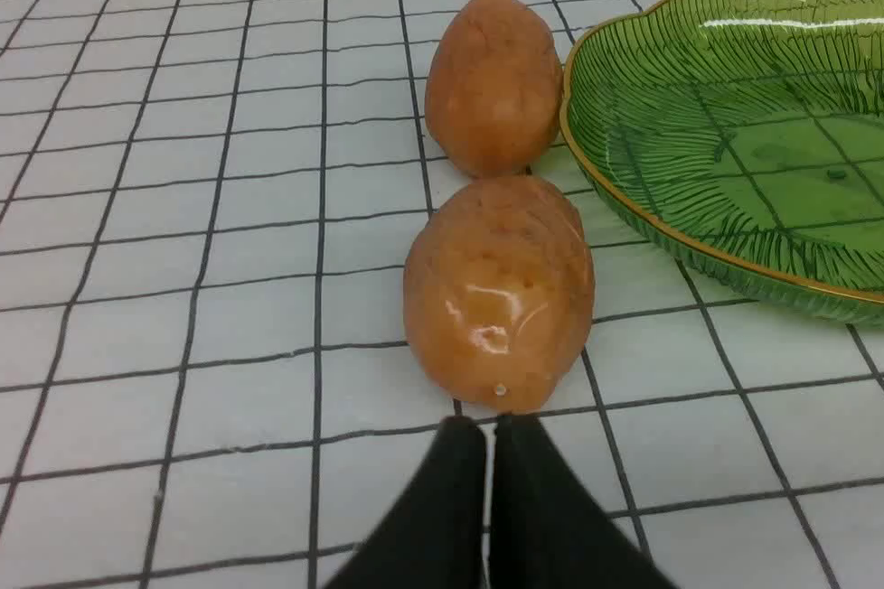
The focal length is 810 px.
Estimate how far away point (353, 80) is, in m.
0.445
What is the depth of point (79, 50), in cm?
47.3
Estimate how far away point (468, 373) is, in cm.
24.9
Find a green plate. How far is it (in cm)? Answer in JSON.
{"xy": [804, 122], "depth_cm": 40.8}
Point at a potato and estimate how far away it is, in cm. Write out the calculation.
Position in the image: (498, 266)
Edges: (403, 294), (593, 294)
Size in the image = 593 - 403 = 190 px
Real size ~ 6.3 cm
Distance from the camera = focal length * real size / size in the image = 810 * 6.3 / 190 = 26.9 cm
